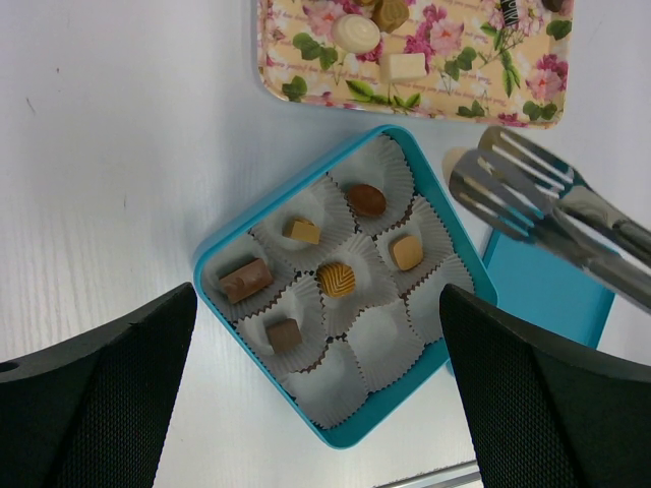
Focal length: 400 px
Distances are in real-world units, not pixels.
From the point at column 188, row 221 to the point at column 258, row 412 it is 16.7 centimeters.
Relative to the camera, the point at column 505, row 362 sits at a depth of 9.9 centimeters.
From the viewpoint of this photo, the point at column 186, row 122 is 28.3 centimeters away.
